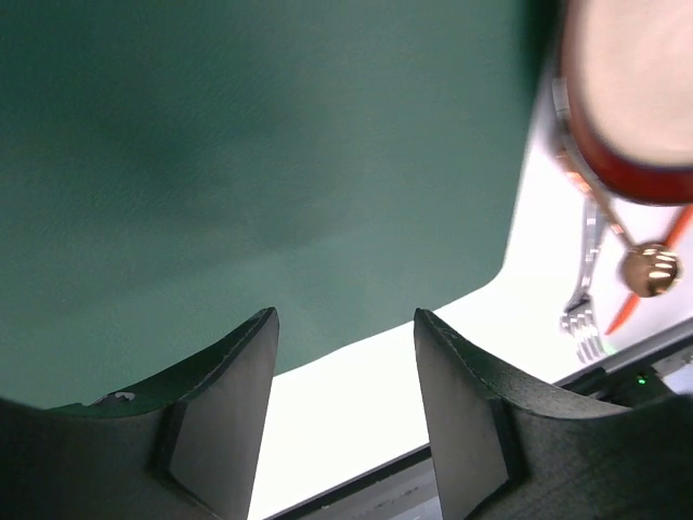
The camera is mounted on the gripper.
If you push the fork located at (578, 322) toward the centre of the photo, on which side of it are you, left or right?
right
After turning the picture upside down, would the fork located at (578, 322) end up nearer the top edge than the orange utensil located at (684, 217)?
yes
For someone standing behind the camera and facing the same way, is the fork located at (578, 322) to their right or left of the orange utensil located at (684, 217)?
left
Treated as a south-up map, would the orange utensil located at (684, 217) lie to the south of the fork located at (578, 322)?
yes
